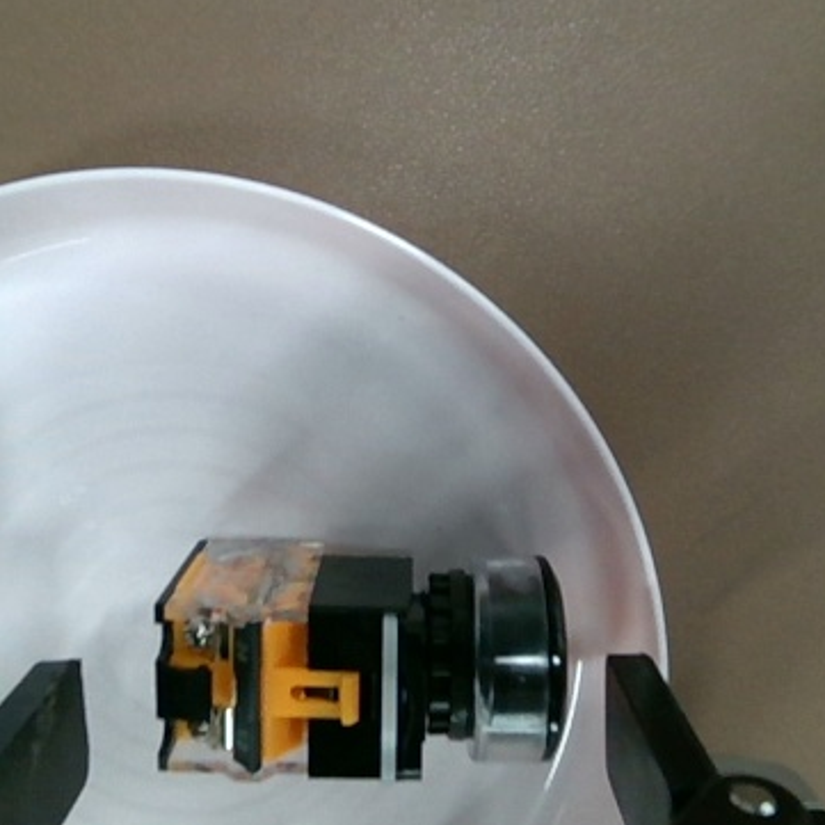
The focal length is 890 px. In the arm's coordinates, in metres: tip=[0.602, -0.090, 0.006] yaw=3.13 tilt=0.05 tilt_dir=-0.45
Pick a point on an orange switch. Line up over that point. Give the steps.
Orange switch: pixel (353, 668)
Going straight down, the gripper lands at: (344, 673)
Error right in the picture: about 0.004 m
Error up in the picture: about 0.008 m
Picture right, in the arm's axes = (cos(yaw), sin(yaw)) = (cos(3.13), sin(3.13)) = (-1.000, 0.012)
Picture up, in the arm's axes = (-sin(yaw), cos(yaw)) = (-0.012, -1.000)
Move = error right * picture right + error up * picture up = 0.004 * (-1.000, 0.012) + 0.008 * (-0.012, -1.000) = (-0.004, -0.008) m
New position = tip + move = (0.602, -0.090) + (-0.004, -0.008) = (0.598, -0.098) m
Length of the move = sqrt((-0.004)^2 + (-0.008)^2) = 0.009 m
Lined up to begin with (within 0.02 m)? 0.009 < 0.02, so yes
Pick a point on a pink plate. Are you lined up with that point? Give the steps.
Pink plate: pixel (238, 325)
Going straight down, the gripper lands at: (344, 673)
Error right in the picture: about -0.020 m
Error up in the picture: about 0.064 m
Picture right, in the arm's axes = (cos(yaw), sin(yaw)) = (cos(3.13), sin(3.13)) = (-1.000, 0.012)
Picture up, in the arm's axes = (-sin(yaw), cos(yaw)) = (-0.012, -1.000)
Move = error right * picture right + error up * picture up = -0.020 * (-1.000, 0.012) + 0.064 * (-0.012, -1.000) = (0.019, -0.064) m
New position = tip + move = (0.602, -0.090) + (0.019, -0.064) = (0.621, -0.154) m
Length of the move = sqrt(0.019^2 + (-0.064)^2) = 0.067 m
Lined up (within 0.02 m)? 0.067 >= 0.02, so no
